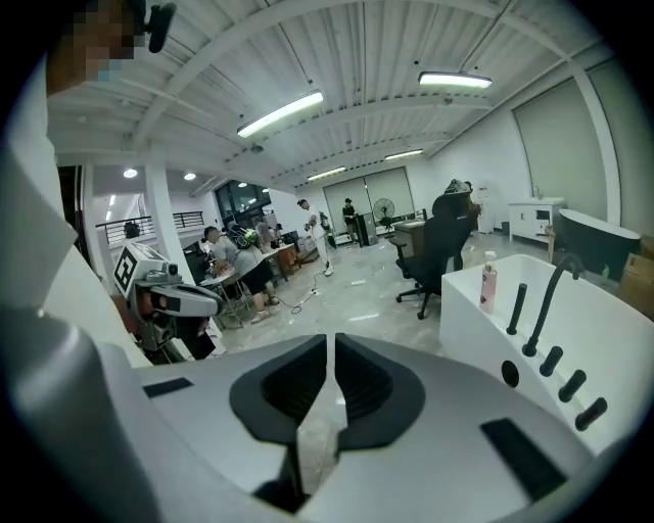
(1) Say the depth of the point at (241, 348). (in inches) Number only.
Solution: 59.7
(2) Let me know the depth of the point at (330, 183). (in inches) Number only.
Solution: 191.0
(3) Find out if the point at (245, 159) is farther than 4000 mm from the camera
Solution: Nope
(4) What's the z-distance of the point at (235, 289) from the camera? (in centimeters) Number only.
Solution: 234.6
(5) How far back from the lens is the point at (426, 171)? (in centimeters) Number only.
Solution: 429.5
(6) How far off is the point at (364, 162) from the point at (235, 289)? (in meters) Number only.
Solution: 4.943
